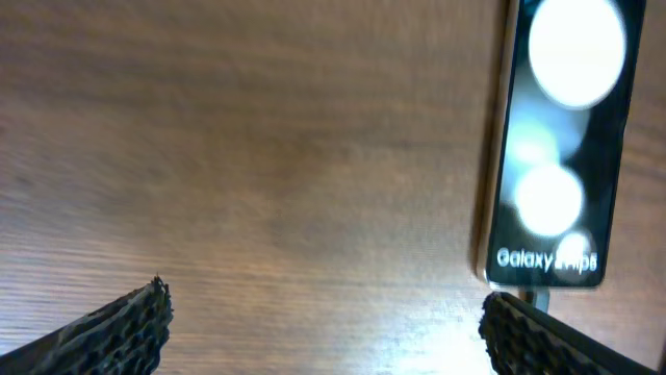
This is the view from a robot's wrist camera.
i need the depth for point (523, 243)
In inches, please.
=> ~6.4 in
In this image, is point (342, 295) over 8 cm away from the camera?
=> Yep
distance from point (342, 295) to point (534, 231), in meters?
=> ~0.098 m
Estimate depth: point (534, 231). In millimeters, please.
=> ~163 mm
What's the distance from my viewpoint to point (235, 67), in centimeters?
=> ~13.3 cm
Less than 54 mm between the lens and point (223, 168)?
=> Nope
